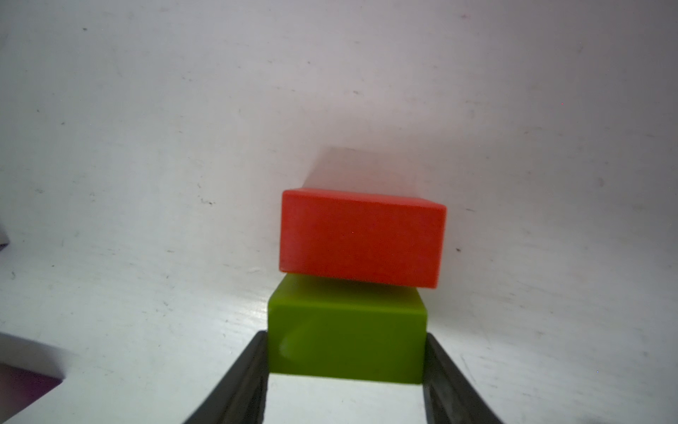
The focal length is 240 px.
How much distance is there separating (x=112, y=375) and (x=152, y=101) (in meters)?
0.137

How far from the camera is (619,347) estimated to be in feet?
0.376

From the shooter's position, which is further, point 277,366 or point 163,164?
point 163,164

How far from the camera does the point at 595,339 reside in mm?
115

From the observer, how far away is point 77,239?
12.0 cm

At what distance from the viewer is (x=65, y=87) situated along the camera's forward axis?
0.367 feet

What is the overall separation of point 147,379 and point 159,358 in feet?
0.046

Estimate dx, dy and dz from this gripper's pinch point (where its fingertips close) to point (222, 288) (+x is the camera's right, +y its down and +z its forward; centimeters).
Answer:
(-6.1, -1.3, 2.5)

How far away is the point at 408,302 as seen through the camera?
91 mm

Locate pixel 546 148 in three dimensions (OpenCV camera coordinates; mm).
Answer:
(91, -26, 106)

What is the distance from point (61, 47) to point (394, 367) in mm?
196

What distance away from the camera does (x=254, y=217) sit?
0.115 metres

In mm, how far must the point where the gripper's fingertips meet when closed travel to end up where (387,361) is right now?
18

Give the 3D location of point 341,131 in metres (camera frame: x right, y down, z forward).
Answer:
(0.000, -0.033, 0.108)

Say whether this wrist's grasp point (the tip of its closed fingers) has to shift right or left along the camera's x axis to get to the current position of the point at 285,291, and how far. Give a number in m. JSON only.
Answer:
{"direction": "left", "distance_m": 0.022}

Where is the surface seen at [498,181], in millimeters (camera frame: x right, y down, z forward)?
(72, -12, 108)

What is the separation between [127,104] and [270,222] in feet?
0.276

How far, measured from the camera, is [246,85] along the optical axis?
4.22 inches

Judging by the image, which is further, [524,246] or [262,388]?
[524,246]

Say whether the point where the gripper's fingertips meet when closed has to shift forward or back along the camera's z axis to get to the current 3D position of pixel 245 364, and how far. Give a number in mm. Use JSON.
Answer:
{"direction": "back", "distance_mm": 20}

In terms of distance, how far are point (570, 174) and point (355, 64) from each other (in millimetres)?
106

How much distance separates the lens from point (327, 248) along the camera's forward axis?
0.287 feet

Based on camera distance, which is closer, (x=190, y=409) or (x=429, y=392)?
(x=429, y=392)

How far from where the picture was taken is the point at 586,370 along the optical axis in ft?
0.383

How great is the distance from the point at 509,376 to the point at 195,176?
0.181 meters
